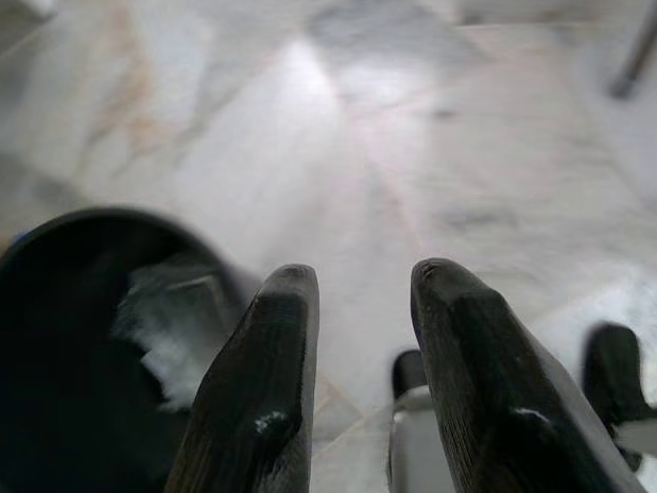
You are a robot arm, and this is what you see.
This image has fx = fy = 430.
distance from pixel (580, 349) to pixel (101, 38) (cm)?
97.4 cm

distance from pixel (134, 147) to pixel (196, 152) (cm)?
14.0 cm

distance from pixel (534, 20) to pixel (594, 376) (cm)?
59.4 cm

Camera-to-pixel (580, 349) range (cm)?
56.8 cm

